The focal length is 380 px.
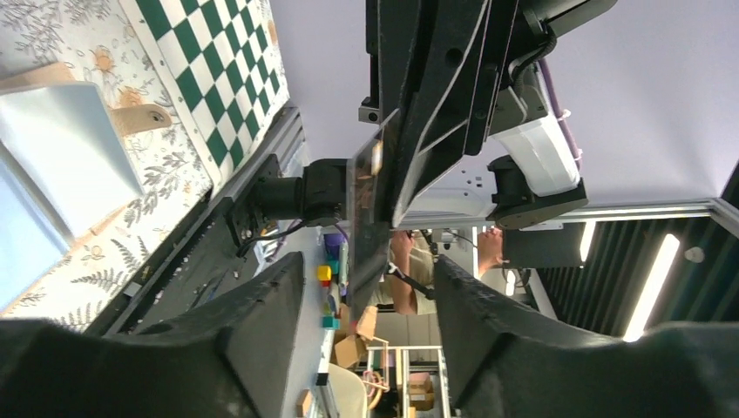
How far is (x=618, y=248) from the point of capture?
341.9 cm

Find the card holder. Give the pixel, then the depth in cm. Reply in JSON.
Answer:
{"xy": [61, 149], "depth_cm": 23.2}

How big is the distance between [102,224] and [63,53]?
0.391ft

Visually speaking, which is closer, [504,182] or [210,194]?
[210,194]

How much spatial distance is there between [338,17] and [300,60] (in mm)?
111

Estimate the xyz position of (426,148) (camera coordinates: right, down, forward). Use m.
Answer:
(0.026, -0.031, 0.180)

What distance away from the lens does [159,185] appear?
34.1cm

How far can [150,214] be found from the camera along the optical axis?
1.072ft

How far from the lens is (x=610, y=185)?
2.755 feet

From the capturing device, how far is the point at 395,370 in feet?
15.380

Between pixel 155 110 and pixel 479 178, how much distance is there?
39.7 cm

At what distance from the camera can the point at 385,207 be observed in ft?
0.539

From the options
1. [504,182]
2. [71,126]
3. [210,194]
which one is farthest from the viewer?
[504,182]

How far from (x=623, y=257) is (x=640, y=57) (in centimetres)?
326.7

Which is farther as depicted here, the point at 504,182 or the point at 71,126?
the point at 504,182

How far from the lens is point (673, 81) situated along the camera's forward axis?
706mm

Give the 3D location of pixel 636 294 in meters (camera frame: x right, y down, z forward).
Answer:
(2.308, 0.712, 3.225)

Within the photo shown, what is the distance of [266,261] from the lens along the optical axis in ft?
1.876
